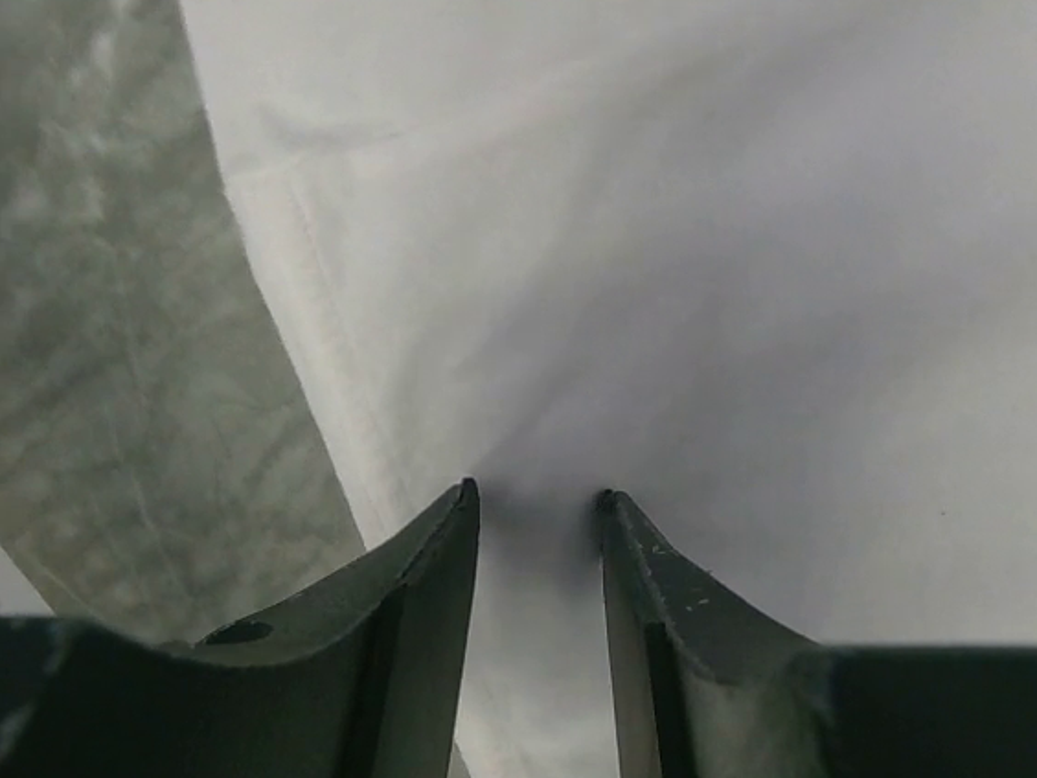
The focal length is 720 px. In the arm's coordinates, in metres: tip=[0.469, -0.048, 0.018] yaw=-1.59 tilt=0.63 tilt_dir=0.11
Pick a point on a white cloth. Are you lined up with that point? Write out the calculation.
White cloth: pixel (776, 256)
Going straight down, the gripper lands at: (542, 495)
Error right in the image ≈ 0.045 m
Error up in the image ≈ 0.051 m
Image right, in the arm's axes = (cos(yaw), sin(yaw)) = (cos(-1.59), sin(-1.59)) = (-0.019, -1.000)
Image up, in the arm's axes = (-sin(yaw), cos(yaw)) = (1.000, -0.019)
Move = error right · image right + error up · image up = 0.045 · (-0.019, -1.000) + 0.051 · (1.000, -0.019) = (0.050, -0.046) m
New position = tip + move = (0.469, -0.048) + (0.050, -0.046) = (0.519, -0.094) m
Length of the move = √(0.050² + (-0.046)²) = 0.068 m
Lined up (within 0.02 m)? 0.068 ≥ 0.02, so no
